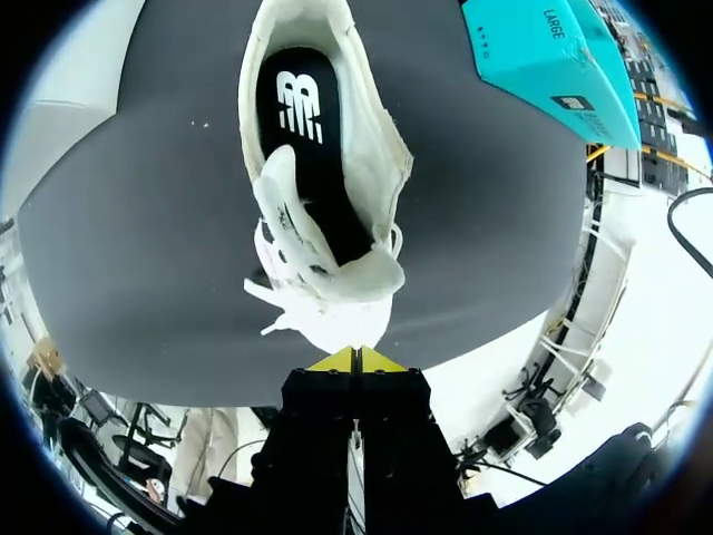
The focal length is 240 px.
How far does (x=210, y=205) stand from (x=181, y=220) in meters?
0.035

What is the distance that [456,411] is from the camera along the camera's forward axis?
2007mm

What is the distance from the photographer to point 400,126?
197mm

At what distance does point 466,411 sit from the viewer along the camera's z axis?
2105mm

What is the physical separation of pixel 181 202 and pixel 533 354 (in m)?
3.252

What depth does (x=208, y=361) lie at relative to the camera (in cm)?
23.0

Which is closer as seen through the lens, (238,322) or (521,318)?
(238,322)

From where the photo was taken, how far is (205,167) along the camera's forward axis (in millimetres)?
163

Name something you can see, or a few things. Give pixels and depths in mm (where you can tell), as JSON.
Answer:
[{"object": "black insole", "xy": [333, 212], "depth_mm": 183}, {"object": "tongue", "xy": [286, 192]}, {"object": "shoe", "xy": [322, 284]}]

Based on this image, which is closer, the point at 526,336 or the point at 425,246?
the point at 425,246

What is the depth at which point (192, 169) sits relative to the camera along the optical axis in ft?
0.523

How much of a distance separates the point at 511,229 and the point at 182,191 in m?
0.397

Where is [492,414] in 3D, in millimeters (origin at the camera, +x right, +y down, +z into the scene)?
(1969, 2212, 2507)

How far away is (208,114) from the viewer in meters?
0.145

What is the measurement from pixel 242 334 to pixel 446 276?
24.8 cm

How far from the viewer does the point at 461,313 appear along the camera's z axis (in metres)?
0.310

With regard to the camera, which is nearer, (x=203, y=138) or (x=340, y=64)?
(x=340, y=64)

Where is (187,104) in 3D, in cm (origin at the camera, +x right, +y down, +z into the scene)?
(-15.4, -14.3, 13.4)
